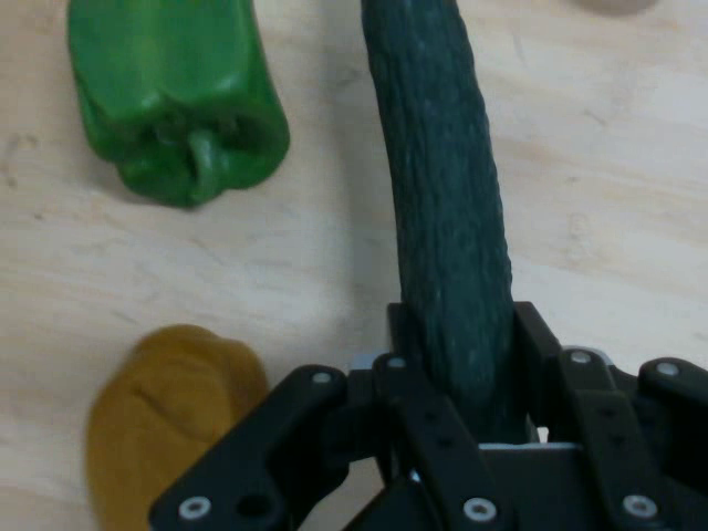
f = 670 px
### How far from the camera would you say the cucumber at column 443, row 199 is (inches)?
About 7.1 inches

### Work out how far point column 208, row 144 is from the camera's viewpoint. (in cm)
About 23.3 centimetres

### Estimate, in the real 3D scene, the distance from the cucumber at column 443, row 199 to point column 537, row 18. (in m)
About 0.164 metres

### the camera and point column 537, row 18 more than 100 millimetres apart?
Yes

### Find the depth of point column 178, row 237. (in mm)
About 261 millimetres

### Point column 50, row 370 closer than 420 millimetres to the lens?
Yes

